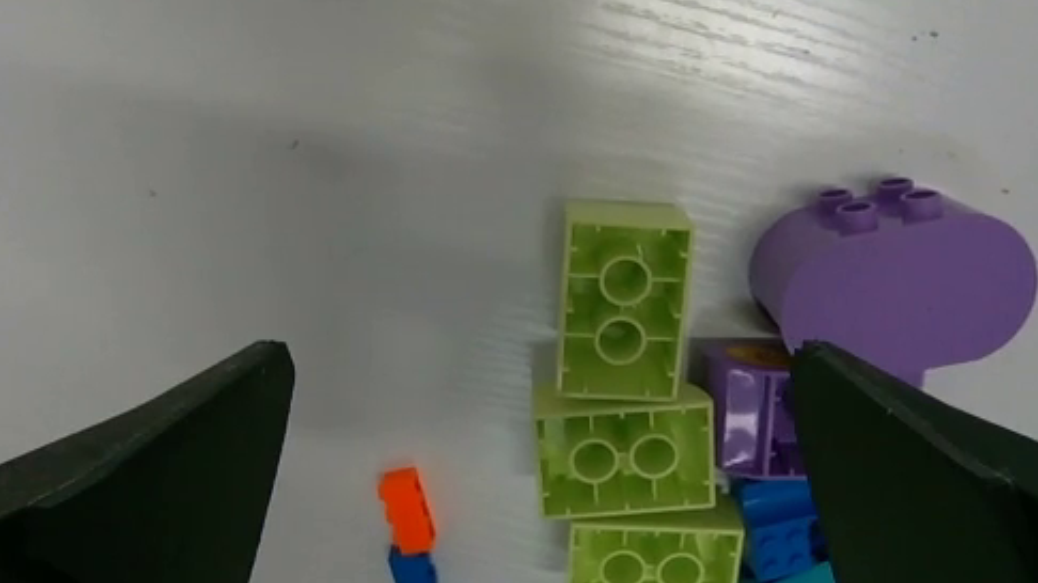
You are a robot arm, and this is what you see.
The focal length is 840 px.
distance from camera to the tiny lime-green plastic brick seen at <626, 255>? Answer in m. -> 0.206 m
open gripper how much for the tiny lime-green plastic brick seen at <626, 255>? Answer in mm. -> 32 mm
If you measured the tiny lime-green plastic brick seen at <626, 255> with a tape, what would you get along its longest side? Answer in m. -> 0.050 m
